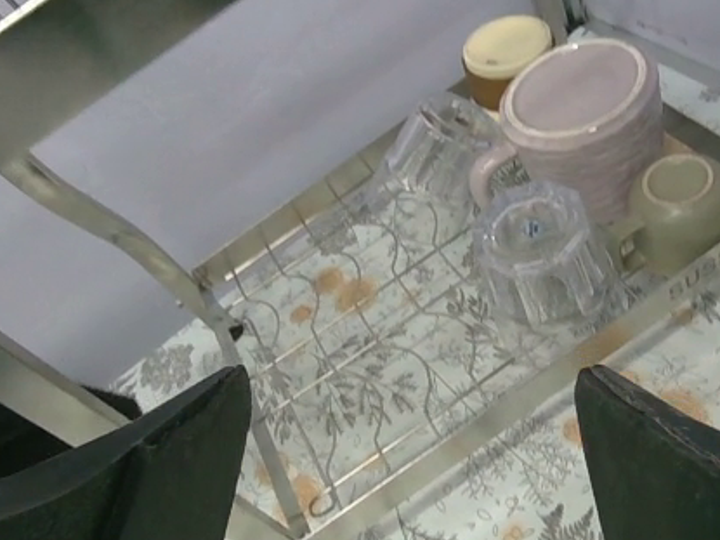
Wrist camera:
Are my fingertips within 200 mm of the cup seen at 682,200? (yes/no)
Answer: No.
